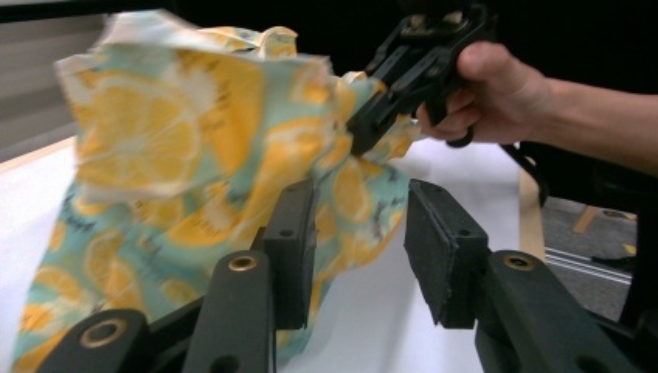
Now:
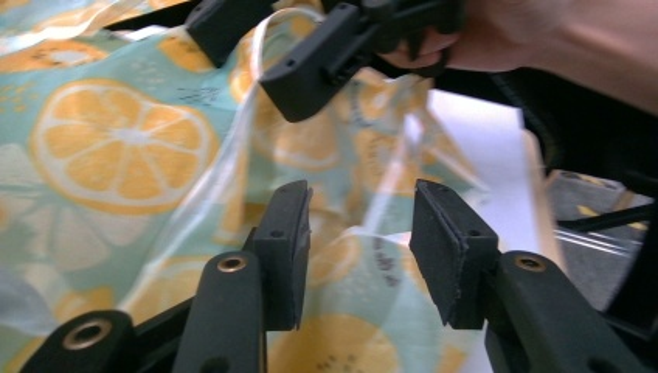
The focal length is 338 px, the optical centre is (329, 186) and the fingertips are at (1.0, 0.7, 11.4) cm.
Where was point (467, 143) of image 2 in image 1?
[466, 168]
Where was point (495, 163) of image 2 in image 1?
[489, 183]
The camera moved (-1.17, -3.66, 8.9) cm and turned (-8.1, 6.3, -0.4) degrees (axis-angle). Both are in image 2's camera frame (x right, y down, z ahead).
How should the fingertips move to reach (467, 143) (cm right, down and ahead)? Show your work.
Same point in image 1: (466, 168)
Lens distortion: small
Without the rotation = (466, 168) rotated by (8.1, -6.3, 0.4) degrees = (427, 122)
Parallax in x = 427 − 467 = -40 px
Pixels from centre = 427 − 329 = 98 px
Depth = (focal length × move right − pixels from centre × move ahead) ÷ parallax = (338 × (-1.17) − 98 × 8.9) ÷ (-40) = (-395.46 − 872.2) ÷ (-40) = -1267.66 ÷ (-40) = 31.7 cm
Right of the camera = (x − centre x) × depth ÷ focal length = (467 − 329) × 31.7 ÷ 338 = 12.9 cm
Down from the camera = (y − centre y) × depth ÷ focal length = (143 − 186) × 31.7 ÷ 338 = -4.0 cm
From the fingertips = (right, down, depth) − fingertips = (12.9, -4.0, 31.7) − (1.0, 0.7, 11.4) = (11.9, -4.7, 20.3) cm
Is that point where the fingertips would close? no
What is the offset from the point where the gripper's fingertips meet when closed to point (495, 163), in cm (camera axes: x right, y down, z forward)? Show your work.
Same point in image 1: (489, 183)
Lens distortion: small
Without the rotation = (489, 183) rotated by (8.1, -6.3, 0.4) degrees = (447, 137)
Parallax in x = 447 − 495 = -48 px
Pixels from centre = 447 − 329 = 118 px
Depth = (focal length × move right − pixels from centre × move ahead) ÷ parallax = (338 × (-1.17) − 118 × 8.9) ÷ (-48) = (-395.46 − 1050.2) ÷ (-48) = -1445.66 ÷ (-48) = 30.1 cm
Right of the camera ≈ 14.9 cm
Down from the camera ≈ -2.0 cm
From the fingertips = (right, down, depth) − fingertips = (14.9, -2.0, 30.1) − (1.0, 0.7, 11.4) = (13.9, -2.7, 18.7) cm
Is that point where the fingertips would close? no
